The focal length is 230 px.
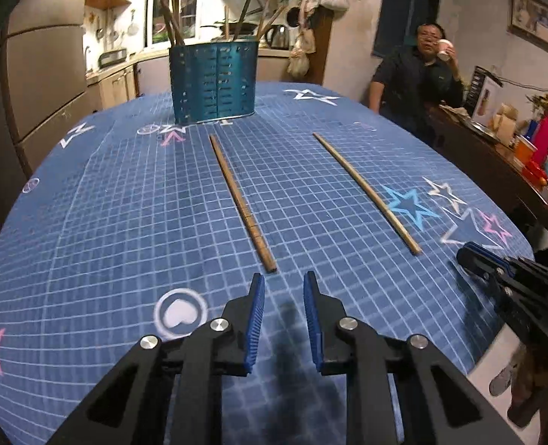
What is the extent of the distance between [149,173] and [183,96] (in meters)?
0.163

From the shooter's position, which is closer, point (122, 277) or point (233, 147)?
point (122, 277)

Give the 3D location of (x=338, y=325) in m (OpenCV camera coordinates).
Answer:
(0.023, 0.037, 0.075)

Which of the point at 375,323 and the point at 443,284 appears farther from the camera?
the point at 443,284

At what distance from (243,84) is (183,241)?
0.295 m

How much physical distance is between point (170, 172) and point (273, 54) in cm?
146.3

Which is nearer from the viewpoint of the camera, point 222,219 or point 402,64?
point 222,219

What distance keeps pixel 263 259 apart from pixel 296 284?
29 mm

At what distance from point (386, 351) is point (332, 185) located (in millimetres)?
195

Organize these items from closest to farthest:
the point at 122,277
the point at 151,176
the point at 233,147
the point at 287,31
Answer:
the point at 122,277 → the point at 151,176 → the point at 233,147 → the point at 287,31

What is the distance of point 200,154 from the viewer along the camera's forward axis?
0.273m

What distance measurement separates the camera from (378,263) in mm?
168

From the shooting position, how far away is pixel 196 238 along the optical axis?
0.581 feet

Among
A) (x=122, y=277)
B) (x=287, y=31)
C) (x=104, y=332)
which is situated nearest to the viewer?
(x=104, y=332)

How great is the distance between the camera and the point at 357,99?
4.619ft

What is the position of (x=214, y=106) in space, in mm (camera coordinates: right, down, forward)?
(-101, -192, 343)

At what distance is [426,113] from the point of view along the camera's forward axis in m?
0.763

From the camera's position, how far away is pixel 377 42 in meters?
1.119

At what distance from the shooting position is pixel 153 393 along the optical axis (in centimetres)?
4.9

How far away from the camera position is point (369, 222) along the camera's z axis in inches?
7.95

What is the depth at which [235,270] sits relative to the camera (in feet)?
0.521

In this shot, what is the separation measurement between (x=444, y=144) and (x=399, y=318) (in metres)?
1.031

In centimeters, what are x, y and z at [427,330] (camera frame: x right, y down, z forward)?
(10.8, 7.7, 12.5)
